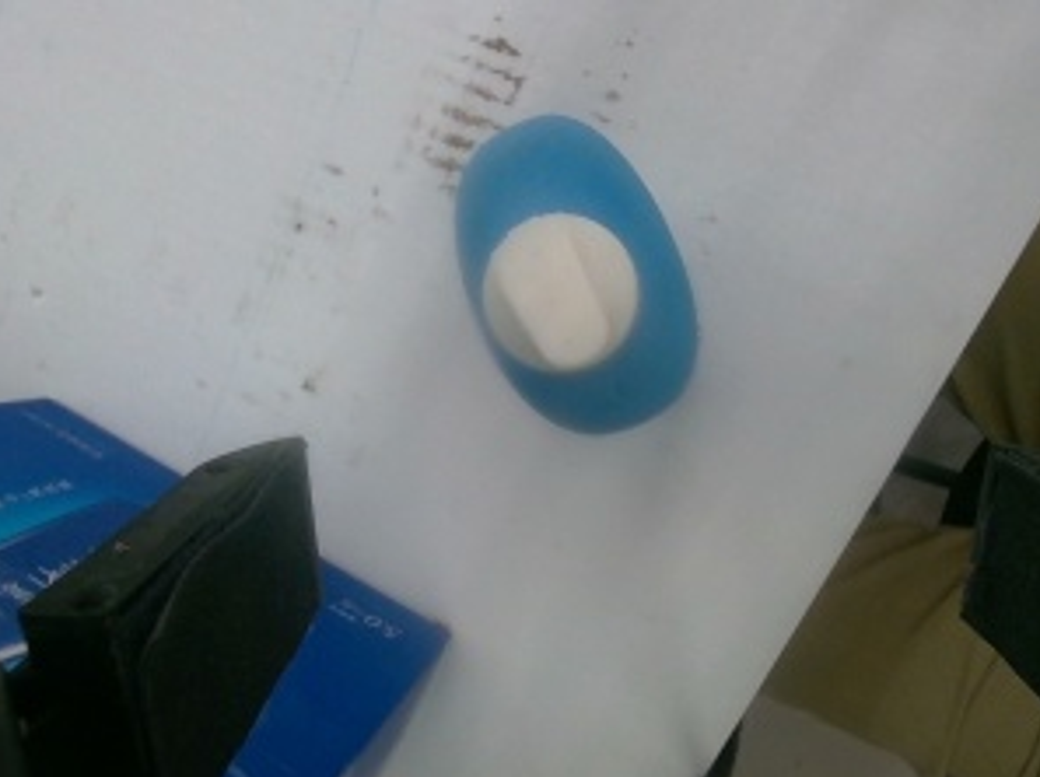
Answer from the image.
Input: Would a 5cm slot accommodate the white cap widthwise?
a: Yes
b: No
Output: a
Input: please estimate depth for the white cap
a: 23.9cm
b: 14.9cm
Output: b
